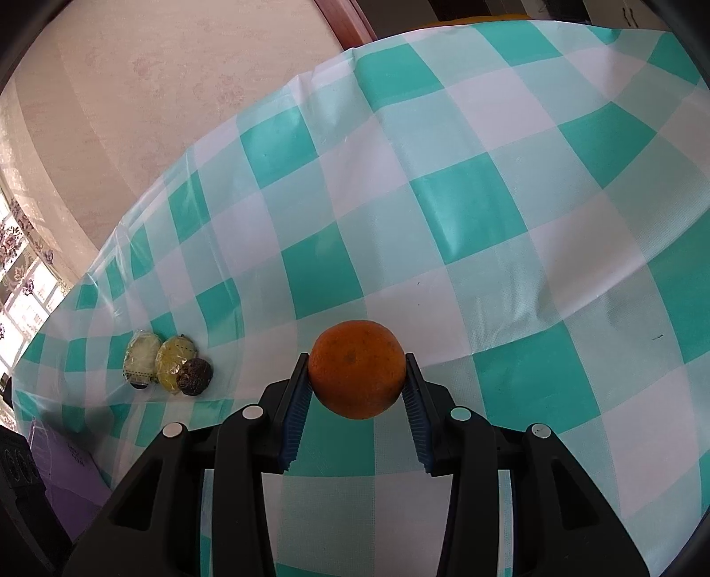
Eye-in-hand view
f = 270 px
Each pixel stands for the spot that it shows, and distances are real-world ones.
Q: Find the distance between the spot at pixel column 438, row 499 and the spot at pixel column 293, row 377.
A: Approximately 84 millimetres
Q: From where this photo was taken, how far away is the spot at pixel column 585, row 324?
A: Approximately 103 millimetres
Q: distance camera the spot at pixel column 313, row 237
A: Approximately 194 millimetres
